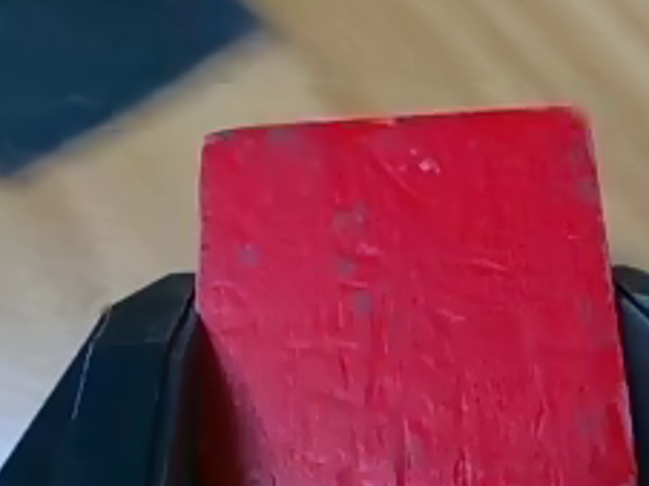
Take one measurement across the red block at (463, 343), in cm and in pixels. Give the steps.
Physical size ≈ 3.9 cm
Endpoints: (206, 353), (620, 338)
Size in pixels = √((620 - 206)² + (353 - 338)²) = 414 px
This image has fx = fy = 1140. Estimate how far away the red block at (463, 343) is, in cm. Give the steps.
Depth = focal length · physical size / size in pixels = 1140 · 3.9 / 414 = 10.7 cm
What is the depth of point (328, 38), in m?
0.172
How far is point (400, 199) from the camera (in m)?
0.112
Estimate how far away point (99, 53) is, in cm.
17.7
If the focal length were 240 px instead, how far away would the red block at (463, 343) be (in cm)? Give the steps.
Depth = focal length · physical size / size in pixels = 240 · 3.9 / 414 = 2.3 cm
